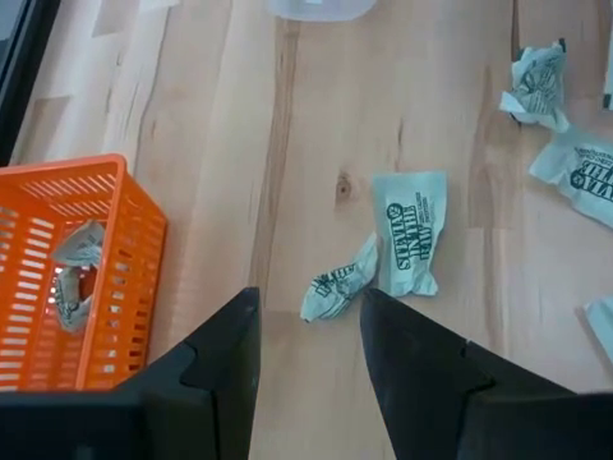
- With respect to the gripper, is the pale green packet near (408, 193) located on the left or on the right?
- Right.
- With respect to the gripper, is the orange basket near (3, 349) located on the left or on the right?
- Left.
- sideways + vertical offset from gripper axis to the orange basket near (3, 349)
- Left 17.4 cm / down 9.4 cm.
